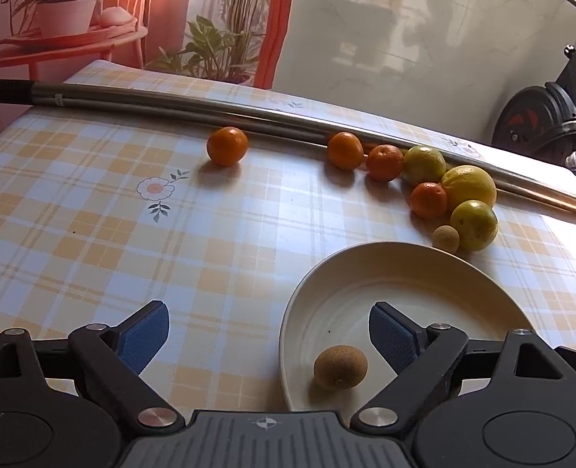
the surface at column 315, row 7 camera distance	1.203 meters
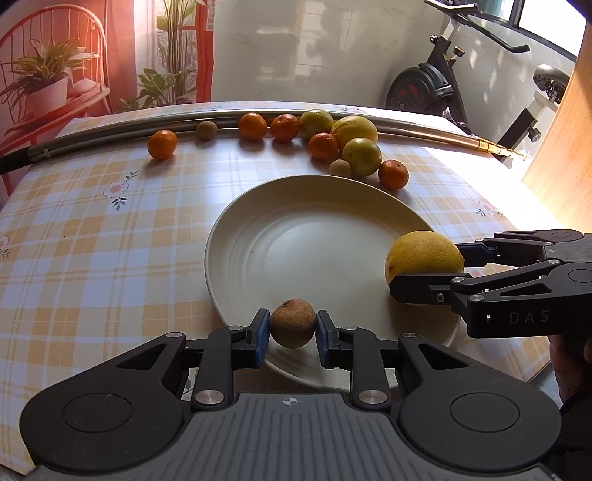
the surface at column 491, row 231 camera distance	0.294 meters
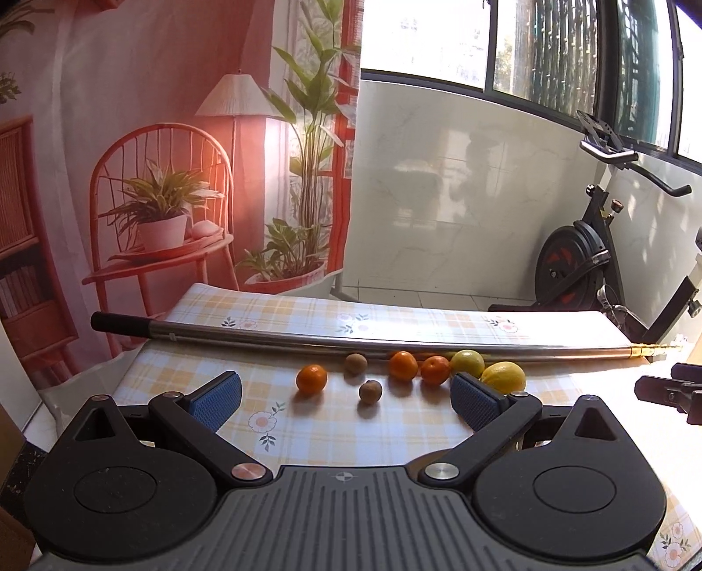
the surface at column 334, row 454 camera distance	0.318 meters
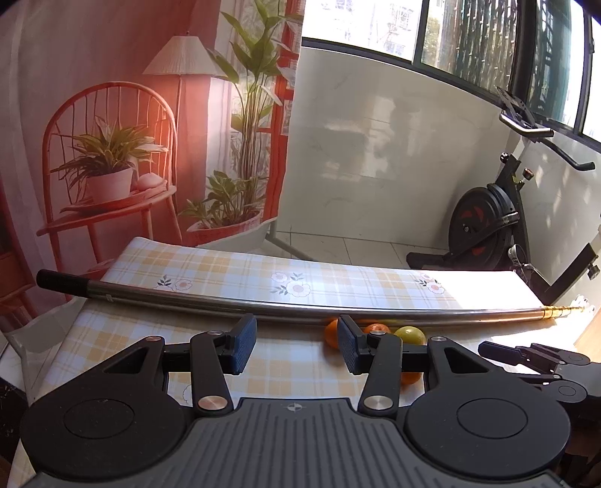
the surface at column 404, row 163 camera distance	1.353 meters
